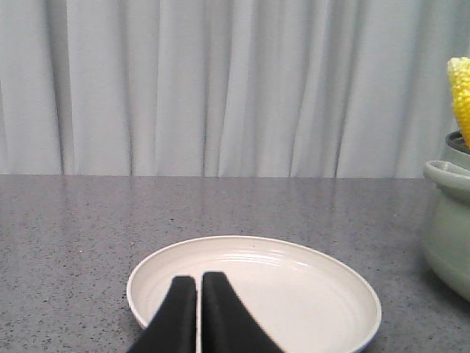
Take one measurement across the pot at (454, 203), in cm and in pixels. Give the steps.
True span: about 15.1 cm
Endpoints: (454, 132), (454, 290)
Span in pixels = 290 - 132 = 158 px
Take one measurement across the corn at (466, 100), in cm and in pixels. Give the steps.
True span: about 7.5 cm
Endpoints: (466, 57), (466, 144)
Span in pixels = 144 - 57 = 87 px
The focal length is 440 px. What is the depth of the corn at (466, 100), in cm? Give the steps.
Distance from the camera = focal length * true span / span in pixels = 440 * 7.5 / 87 = 37.9 cm
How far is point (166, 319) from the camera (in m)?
0.091
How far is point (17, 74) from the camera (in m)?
0.712
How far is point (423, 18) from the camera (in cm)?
73.2
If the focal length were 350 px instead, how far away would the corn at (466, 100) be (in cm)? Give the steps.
Distance from the camera = focal length * true span / span in pixels = 350 * 7.5 / 87 = 30.2 cm
